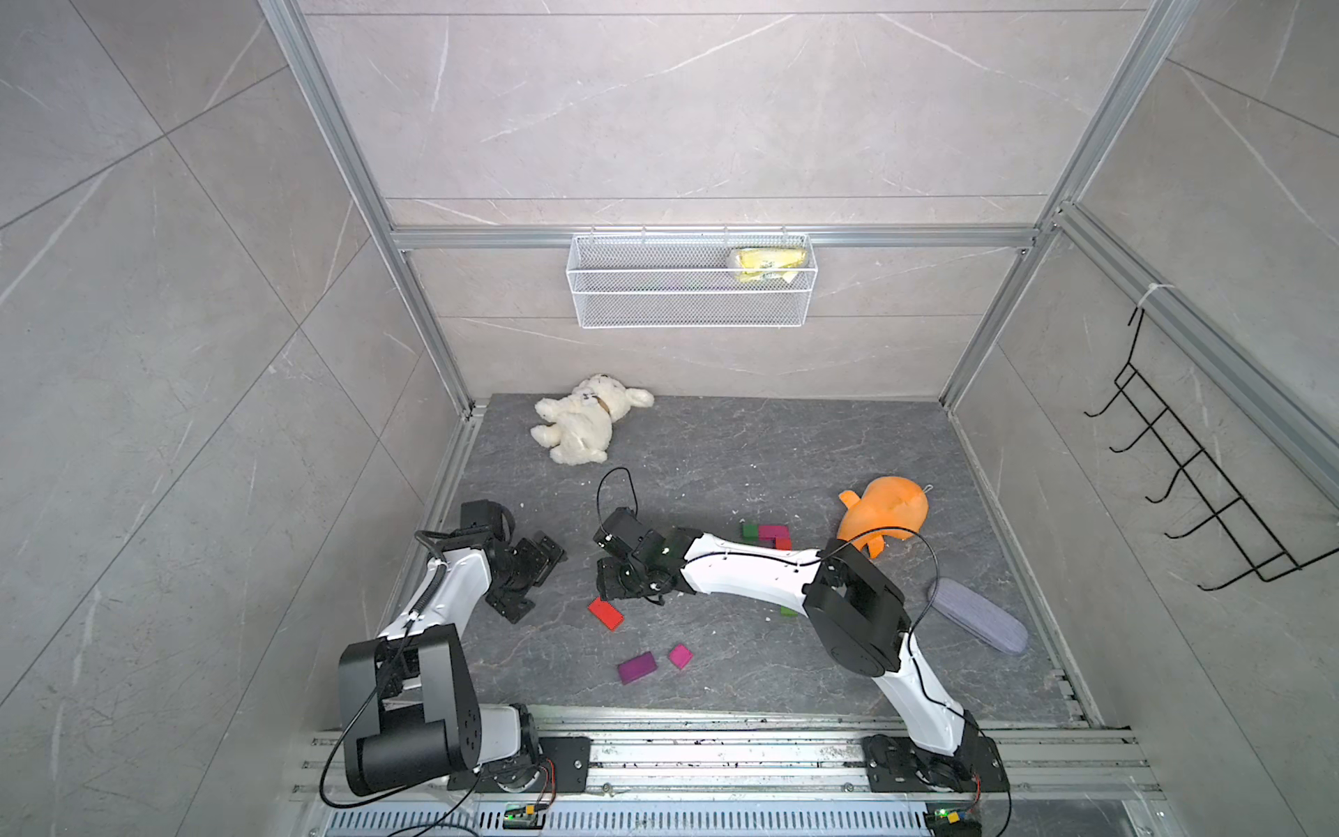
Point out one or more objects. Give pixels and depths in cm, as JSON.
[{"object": "purple rectangular block", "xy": [636, 667], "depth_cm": 84.3}, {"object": "yellow sponge in basket", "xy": [759, 264], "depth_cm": 86.4}, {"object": "white plush dog", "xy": [577, 428], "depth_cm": 104.6}, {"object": "purple glasses case", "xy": [963, 605], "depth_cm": 87.6}, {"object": "pink cube block", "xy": [681, 655], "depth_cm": 84.7}, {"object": "white wire mesh basket", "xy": [665, 287], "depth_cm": 90.2}]
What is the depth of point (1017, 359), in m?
1.043
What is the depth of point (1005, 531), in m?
1.063
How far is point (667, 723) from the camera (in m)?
0.811
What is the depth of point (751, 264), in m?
0.870
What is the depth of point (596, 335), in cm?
113.1
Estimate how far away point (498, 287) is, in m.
1.038
